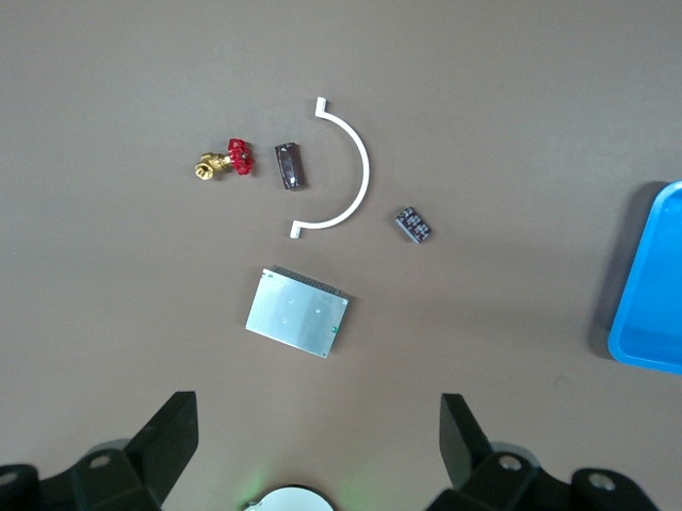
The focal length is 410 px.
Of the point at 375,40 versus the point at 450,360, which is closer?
the point at 375,40

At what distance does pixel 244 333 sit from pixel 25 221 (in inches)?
15.45

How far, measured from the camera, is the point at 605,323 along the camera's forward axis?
0.611 meters

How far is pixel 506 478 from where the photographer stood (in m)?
0.098

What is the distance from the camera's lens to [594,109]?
55.3 centimetres

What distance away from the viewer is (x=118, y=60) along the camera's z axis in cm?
59.0

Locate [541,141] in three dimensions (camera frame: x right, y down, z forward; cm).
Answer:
(27.3, -16.5, 56.7)

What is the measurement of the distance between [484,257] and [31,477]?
58.2 centimetres

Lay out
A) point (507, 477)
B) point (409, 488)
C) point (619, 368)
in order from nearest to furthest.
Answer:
1. point (507, 477)
2. point (619, 368)
3. point (409, 488)

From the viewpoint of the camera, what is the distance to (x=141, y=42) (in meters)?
0.583

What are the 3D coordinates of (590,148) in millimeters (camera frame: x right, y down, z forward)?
(339, -154, 563)

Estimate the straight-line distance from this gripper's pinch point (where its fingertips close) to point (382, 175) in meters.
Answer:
0.471

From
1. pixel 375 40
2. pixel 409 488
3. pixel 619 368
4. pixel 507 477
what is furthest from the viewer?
pixel 409 488

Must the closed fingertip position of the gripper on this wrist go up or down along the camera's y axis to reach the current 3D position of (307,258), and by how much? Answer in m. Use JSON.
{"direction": "up", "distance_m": 0.065}

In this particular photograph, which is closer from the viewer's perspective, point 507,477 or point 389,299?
point 507,477

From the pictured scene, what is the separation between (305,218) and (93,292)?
37.3cm

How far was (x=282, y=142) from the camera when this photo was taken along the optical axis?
59.6cm

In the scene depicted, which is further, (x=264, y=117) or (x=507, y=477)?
(x=264, y=117)

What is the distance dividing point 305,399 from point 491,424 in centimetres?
30.3

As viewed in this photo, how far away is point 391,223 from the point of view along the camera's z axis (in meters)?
0.606

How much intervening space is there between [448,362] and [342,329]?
17.2 cm

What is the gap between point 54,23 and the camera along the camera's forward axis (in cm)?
58.7

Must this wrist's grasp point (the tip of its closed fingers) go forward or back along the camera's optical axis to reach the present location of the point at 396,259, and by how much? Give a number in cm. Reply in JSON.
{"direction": "forward", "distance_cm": 45.2}

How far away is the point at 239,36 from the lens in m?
0.571

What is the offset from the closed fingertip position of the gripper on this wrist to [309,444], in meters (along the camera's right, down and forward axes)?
(-0.048, 0.248, 0.528)

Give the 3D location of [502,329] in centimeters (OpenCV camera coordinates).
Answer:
(24.0, 10.6, 62.6)

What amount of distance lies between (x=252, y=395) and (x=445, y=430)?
593mm
